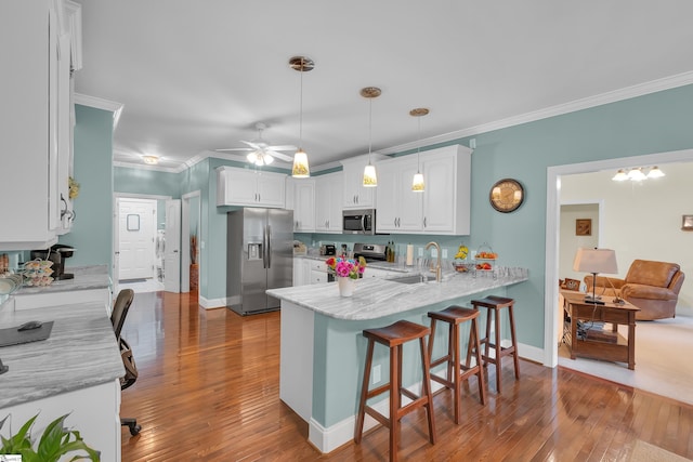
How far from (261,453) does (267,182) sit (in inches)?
172

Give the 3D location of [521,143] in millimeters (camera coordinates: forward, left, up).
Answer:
(3635, -1982, 994)

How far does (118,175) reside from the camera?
6266 mm

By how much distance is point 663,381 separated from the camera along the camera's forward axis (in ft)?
9.93

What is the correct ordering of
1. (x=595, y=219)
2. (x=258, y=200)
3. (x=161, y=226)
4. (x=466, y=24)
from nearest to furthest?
1. (x=466, y=24)
2. (x=258, y=200)
3. (x=595, y=219)
4. (x=161, y=226)

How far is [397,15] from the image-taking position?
1954mm

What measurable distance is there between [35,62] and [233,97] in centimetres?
214

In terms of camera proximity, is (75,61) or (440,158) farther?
(440,158)

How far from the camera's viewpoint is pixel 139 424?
2.32 metres

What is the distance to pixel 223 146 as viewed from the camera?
16.7ft

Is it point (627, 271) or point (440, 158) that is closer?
point (440, 158)

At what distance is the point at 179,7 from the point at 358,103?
1776mm

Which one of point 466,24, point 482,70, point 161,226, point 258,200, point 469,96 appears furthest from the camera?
point 161,226

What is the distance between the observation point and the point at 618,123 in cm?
297

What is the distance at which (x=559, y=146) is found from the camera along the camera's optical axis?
3348mm

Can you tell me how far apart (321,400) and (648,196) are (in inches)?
281

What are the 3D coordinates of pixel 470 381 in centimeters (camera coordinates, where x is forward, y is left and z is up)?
(305, -118, -143)

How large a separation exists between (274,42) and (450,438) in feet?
9.87

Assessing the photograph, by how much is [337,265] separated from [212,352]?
2.25m

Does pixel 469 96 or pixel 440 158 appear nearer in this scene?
pixel 469 96

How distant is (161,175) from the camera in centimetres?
674

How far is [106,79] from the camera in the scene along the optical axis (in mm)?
2816

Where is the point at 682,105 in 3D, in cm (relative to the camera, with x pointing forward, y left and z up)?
(267, -280, 104)
